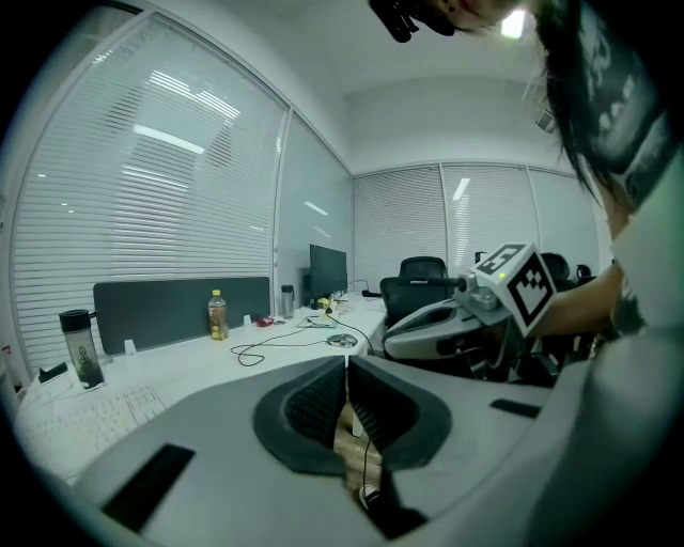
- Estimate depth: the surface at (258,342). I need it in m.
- 0.58 meters
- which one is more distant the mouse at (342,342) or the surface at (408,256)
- the surface at (408,256)
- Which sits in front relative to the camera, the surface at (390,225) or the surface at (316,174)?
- the surface at (316,174)
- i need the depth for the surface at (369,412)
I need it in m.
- 0.08 meters
